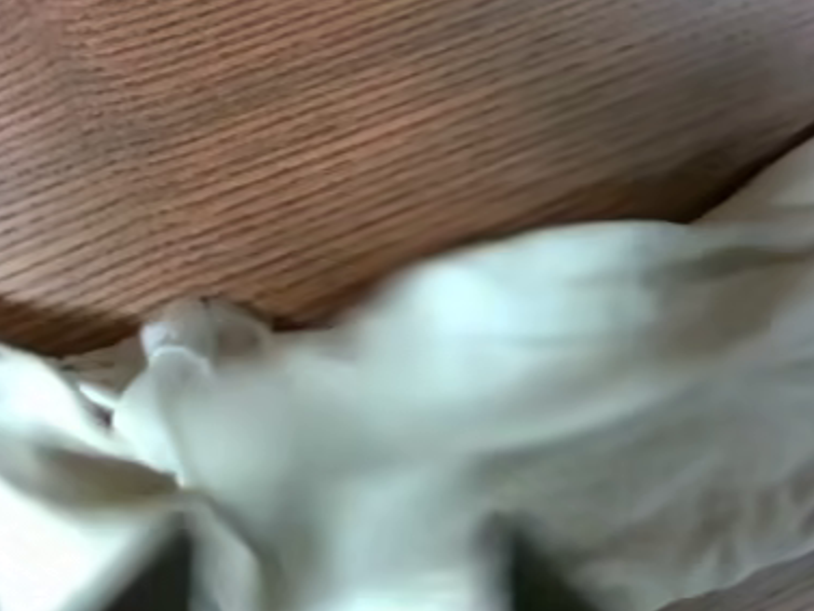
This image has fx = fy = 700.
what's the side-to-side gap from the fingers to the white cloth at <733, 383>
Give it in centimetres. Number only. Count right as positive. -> +9.7
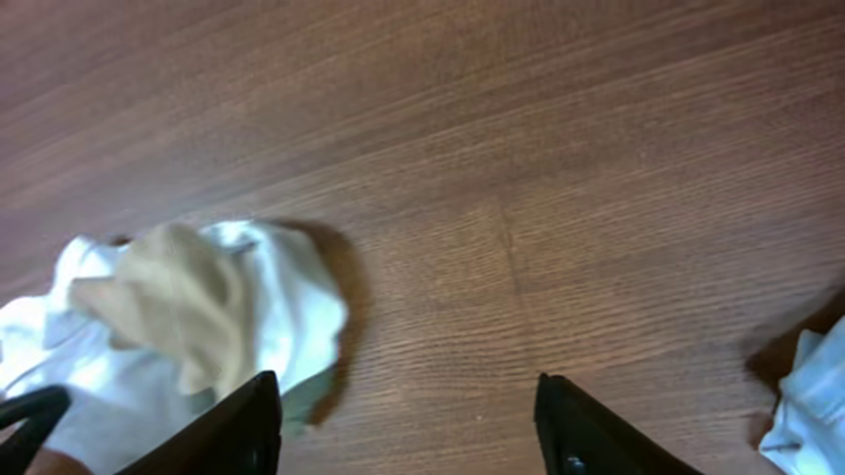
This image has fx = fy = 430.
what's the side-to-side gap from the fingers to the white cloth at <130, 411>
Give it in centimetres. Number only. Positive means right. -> -18.5
